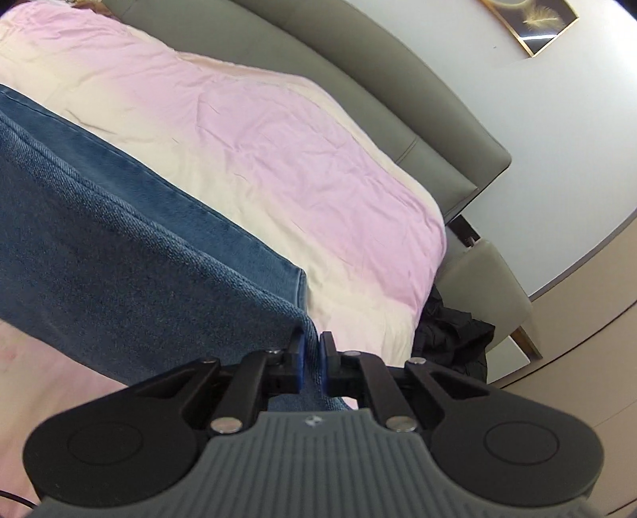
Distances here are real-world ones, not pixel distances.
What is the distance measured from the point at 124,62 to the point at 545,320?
206.4 cm

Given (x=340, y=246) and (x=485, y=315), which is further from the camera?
(x=485, y=315)

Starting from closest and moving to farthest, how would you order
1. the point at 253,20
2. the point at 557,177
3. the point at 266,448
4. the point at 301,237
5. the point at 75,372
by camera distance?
1. the point at 266,448
2. the point at 75,372
3. the point at 301,237
4. the point at 253,20
5. the point at 557,177

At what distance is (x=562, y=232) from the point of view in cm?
116.8

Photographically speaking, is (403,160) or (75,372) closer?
(75,372)

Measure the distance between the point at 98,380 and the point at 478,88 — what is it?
1459 mm

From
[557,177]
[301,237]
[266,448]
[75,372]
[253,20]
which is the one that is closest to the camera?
[266,448]

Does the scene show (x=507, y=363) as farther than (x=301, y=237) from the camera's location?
Yes

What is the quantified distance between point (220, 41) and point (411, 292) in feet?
3.582

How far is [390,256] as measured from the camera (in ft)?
2.297

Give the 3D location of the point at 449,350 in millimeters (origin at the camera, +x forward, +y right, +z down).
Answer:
(782, 389, 237)

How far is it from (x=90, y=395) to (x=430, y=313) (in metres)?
0.827

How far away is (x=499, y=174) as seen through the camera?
1.037 meters

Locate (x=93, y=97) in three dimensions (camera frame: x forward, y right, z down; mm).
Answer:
(402, -459, -354)

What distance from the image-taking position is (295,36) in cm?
85.8

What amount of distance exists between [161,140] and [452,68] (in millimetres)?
1141

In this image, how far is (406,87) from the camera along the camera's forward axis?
2.977 ft

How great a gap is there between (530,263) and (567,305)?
328mm

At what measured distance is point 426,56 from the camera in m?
0.929

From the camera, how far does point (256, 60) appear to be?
0.865m

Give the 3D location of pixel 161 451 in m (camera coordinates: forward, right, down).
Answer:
(0.044, -0.031, 0.036)

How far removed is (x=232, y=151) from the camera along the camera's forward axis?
0.588m

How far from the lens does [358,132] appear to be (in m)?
0.839
